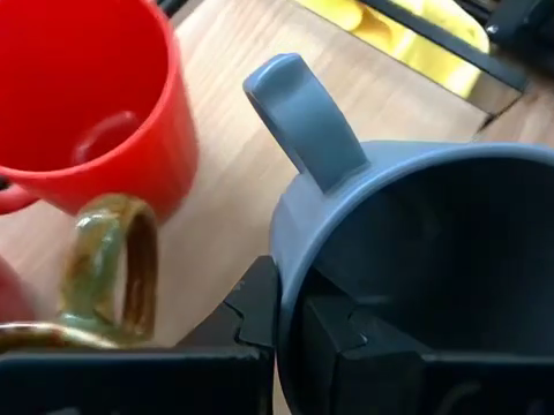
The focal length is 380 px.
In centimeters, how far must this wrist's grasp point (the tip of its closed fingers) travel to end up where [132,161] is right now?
6.8

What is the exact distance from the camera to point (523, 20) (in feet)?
1.430

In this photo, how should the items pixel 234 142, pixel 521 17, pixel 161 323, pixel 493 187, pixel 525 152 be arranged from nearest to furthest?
pixel 525 152
pixel 493 187
pixel 161 323
pixel 234 142
pixel 521 17

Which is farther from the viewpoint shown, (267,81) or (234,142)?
(234,142)

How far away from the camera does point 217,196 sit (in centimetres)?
22.2

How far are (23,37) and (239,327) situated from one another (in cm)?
16.1

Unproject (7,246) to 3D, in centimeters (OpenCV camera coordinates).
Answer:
(-15.8, 2.3, 20.6)

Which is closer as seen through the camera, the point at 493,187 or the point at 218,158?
the point at 493,187

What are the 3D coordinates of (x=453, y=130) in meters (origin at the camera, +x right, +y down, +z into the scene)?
(0.112, -0.049, 0.245)

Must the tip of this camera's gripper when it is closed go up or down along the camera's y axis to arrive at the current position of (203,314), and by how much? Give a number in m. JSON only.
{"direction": "down", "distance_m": 0.038}

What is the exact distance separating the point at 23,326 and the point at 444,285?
0.431 feet

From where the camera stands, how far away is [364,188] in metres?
0.077

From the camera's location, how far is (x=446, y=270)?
0.138 metres

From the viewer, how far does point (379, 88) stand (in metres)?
0.254

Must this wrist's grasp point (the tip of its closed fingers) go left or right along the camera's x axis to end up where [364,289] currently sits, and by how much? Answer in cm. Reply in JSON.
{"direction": "right", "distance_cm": 3.0}

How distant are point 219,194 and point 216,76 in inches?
3.37

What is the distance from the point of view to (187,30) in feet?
0.857

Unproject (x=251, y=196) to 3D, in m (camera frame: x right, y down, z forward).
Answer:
(-0.016, -0.007, 0.224)

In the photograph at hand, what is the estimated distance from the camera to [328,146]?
0.296 ft

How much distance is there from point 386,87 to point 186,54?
5.42 inches

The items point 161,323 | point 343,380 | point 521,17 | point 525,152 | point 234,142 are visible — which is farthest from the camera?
point 521,17

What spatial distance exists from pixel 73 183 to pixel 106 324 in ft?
0.175

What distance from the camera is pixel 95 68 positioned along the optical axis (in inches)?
7.18

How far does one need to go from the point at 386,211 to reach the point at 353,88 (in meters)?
0.142

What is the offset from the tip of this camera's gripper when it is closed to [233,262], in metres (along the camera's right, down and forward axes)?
(-0.027, 0.011, 0.100)

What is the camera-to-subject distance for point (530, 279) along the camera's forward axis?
0.119m

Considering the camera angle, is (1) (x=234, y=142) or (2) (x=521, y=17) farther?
(2) (x=521, y=17)
